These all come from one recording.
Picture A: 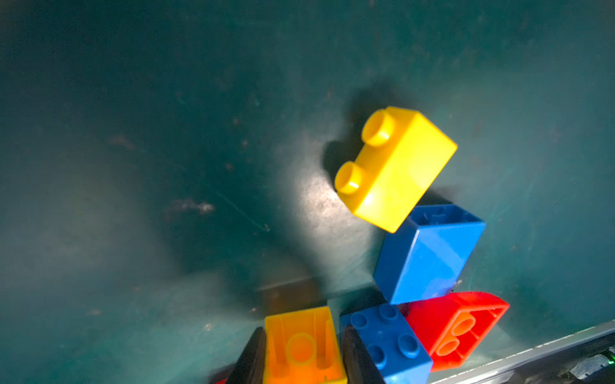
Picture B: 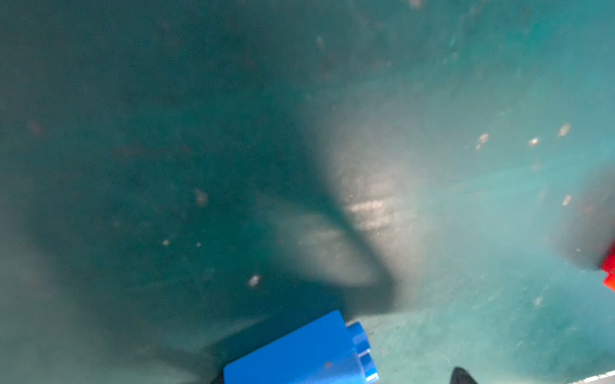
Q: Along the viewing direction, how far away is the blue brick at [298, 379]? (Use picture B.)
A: About 0.082 m from the camera.
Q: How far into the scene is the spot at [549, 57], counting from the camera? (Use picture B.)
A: Estimated at 0.075 m.
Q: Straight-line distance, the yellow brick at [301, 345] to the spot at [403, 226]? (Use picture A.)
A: Somewhere around 0.061 m.
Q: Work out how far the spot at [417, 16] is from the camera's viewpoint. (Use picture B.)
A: The camera is 0.063 m from the spot at [417, 16].
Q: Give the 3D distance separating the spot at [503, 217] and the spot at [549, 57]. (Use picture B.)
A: 0.049 m or so.
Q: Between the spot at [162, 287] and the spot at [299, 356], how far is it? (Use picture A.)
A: Close to 0.060 m.
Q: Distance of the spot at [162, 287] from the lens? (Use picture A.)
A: 0.084 m.
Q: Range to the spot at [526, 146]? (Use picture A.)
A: Estimated at 0.091 m.
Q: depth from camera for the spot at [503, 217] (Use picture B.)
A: Somewhere near 0.098 m.
